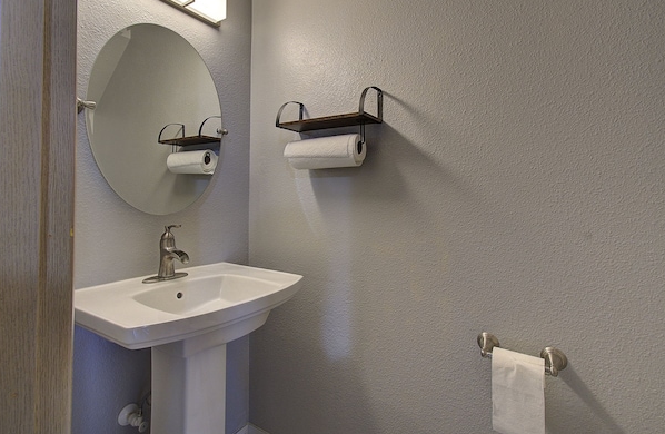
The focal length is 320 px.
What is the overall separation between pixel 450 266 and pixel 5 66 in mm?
1106

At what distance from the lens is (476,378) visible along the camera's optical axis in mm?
1040

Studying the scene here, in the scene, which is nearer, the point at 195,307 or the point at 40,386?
the point at 40,386

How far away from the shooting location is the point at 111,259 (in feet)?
3.52

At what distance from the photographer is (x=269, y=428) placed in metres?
1.49

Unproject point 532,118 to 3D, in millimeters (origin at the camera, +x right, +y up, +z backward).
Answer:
(591, 292, -946)

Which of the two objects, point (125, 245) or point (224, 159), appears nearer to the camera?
point (125, 245)

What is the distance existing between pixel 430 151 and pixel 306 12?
854 millimetres

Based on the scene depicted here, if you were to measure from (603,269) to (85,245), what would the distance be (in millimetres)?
1527

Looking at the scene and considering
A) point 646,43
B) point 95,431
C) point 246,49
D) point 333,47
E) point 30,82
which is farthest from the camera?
point 246,49

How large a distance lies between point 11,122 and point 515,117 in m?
1.11

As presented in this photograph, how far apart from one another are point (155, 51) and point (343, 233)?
39.1 inches

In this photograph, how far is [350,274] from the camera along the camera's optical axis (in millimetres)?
1275

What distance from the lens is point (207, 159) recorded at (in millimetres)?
1325

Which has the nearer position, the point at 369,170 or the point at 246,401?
the point at 369,170

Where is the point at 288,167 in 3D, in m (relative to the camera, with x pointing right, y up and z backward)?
(-0.20, 0.22, -1.42)

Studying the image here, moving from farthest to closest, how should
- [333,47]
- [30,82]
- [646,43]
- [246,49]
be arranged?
[246,49]
[333,47]
[646,43]
[30,82]

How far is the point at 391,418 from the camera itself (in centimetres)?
119

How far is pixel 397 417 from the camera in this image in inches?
46.5

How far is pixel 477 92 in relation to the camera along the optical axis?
1019 millimetres

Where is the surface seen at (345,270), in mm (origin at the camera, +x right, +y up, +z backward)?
(50, -217, -1286)

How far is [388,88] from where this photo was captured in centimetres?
118

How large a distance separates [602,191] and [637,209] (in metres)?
0.09
